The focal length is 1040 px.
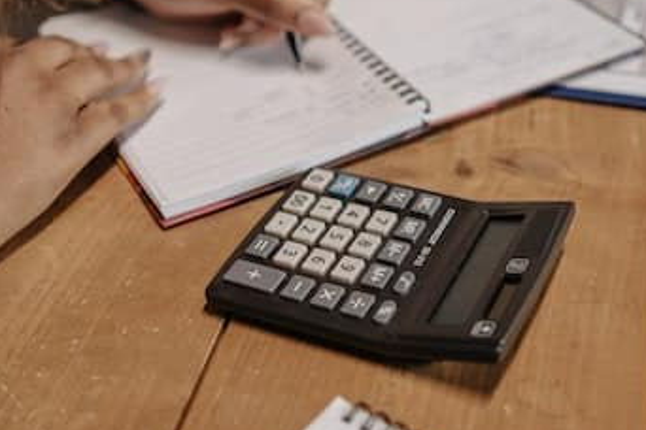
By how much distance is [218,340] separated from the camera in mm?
517

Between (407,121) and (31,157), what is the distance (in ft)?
0.72

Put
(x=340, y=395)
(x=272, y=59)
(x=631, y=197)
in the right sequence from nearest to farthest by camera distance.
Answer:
(x=340, y=395) → (x=631, y=197) → (x=272, y=59)

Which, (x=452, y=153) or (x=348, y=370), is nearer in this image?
(x=348, y=370)

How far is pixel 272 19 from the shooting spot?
0.70 m

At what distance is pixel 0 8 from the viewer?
0.63 m

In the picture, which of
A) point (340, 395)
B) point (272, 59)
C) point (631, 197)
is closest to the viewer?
point (340, 395)

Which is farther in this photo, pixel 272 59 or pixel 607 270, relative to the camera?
pixel 272 59

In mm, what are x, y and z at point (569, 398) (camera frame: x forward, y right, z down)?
(467, 111, 83)

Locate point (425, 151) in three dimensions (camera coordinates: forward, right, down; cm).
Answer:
(63, 6, -4)

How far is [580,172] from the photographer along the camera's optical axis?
1.98ft

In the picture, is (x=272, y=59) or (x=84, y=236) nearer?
(x=84, y=236)

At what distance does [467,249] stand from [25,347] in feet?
0.74

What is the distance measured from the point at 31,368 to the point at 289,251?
0.14 m

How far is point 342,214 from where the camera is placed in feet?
1.83

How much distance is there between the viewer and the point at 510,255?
52 centimetres

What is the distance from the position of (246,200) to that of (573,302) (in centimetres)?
20

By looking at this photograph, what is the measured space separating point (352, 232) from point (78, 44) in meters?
0.27

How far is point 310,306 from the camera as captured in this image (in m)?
0.51

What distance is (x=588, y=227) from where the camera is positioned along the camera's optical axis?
1.84 ft

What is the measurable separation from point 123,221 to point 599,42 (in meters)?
0.34

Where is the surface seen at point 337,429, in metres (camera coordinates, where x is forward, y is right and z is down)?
(0.46, 0.01, 0.09)

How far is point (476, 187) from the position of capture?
1.97ft
